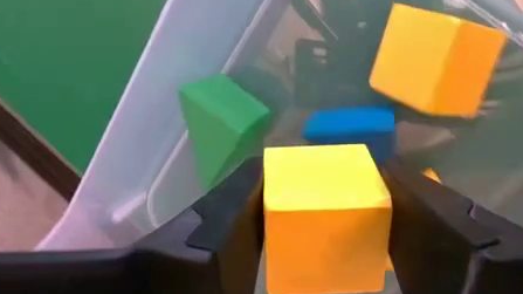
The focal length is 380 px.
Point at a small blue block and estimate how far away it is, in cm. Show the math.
Pixel: (343, 125)
Edge pixels: (303, 134), (394, 134)
Span in the image = 394 - 303 = 91 px
True span ~ 3.5 cm
Distance = focal length * true span / span in the image = 380 * 3.5 / 91 = 14.6 cm
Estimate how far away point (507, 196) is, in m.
0.152
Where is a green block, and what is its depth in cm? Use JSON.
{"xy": [226, 116], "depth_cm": 14.5}
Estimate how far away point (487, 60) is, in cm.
12.9
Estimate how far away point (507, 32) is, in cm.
13.3
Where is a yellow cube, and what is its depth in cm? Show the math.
Pixel: (327, 199)
Edge pixels: (264, 223), (389, 218)
Span in the image = sqrt((389 - 264)**2 + (223 - 218)**2) = 125 px
True span ~ 3.0 cm
Distance = focal length * true span / span in the image = 380 * 3.0 / 125 = 9.1 cm
